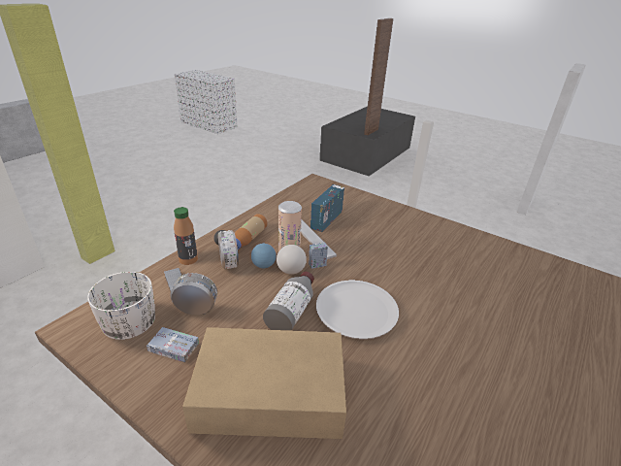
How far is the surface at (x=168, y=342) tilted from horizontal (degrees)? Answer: 0 degrees
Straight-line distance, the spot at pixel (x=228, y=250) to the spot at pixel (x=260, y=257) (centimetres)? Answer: 7.2 centimetres
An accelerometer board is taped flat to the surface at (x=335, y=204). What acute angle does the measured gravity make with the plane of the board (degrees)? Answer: 1 degree
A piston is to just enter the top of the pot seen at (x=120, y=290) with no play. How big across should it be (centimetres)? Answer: 10.4 centimetres
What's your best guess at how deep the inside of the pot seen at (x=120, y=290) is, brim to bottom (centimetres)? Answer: 7.1 centimetres
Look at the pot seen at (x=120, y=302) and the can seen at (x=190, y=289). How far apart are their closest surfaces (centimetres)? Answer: 3.0 centimetres
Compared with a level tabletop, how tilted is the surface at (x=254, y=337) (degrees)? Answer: 0 degrees
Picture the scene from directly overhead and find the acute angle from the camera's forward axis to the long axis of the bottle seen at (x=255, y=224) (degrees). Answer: 23 degrees
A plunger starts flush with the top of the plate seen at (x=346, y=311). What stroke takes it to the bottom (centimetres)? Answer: 1.0 centimetres
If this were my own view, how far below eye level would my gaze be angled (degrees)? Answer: 33 degrees
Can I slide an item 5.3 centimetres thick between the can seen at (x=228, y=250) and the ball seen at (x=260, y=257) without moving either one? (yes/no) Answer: No
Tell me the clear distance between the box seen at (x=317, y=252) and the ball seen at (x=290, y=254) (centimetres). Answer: 1.3 centimetres
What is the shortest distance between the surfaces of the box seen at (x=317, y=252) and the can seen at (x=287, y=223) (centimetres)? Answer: 3.5 centimetres
